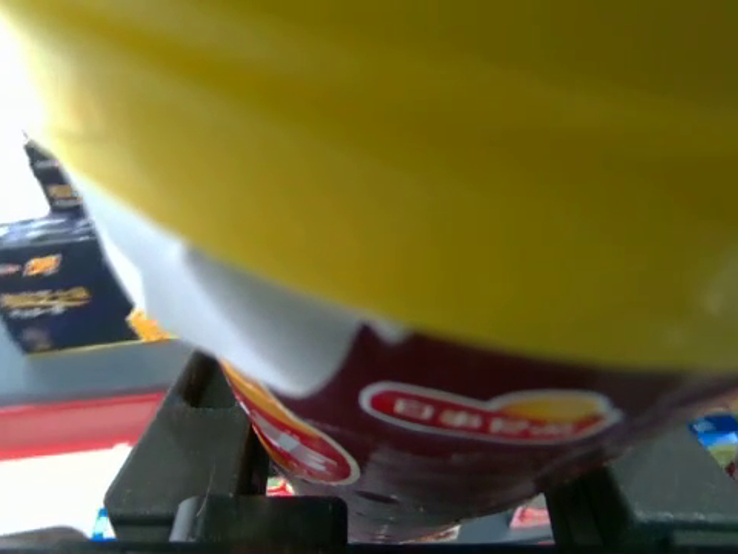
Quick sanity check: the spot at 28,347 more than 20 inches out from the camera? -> No
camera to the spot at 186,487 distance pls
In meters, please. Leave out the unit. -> 0.070
